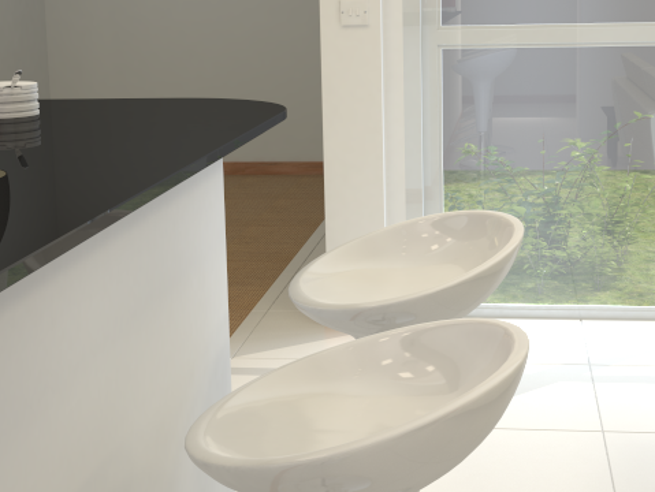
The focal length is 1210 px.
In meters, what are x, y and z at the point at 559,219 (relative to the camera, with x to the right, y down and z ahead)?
(1.00, -0.12, 5.20)

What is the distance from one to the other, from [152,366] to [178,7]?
7.75 m

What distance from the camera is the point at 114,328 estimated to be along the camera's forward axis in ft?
5.71

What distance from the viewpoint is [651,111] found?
5046mm

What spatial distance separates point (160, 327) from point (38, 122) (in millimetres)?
590

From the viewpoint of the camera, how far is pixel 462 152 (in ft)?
17.1

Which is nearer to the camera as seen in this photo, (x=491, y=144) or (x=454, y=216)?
(x=454, y=216)

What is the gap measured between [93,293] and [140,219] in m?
0.23

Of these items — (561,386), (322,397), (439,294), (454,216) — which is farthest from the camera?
(561,386)

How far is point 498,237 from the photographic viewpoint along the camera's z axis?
2.31 m

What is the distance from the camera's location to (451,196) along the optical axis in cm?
525

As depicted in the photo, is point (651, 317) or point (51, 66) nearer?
point (651, 317)

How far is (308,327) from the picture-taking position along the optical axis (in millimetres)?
5261

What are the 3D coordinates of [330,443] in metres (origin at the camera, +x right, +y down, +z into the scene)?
(0.00, 0.25, 1.55)

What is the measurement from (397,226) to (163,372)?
68 centimetres

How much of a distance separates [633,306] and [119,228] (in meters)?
3.85

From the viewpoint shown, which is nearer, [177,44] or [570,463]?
[570,463]

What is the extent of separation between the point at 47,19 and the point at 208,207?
7.73 metres

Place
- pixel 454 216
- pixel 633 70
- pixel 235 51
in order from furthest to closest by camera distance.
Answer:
1. pixel 235 51
2. pixel 633 70
3. pixel 454 216

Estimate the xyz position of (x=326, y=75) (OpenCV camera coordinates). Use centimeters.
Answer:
(-1, -72, 506)

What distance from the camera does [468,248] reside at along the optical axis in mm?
2382

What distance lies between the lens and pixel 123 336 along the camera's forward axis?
178 centimetres

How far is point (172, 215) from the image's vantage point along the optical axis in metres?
2.03
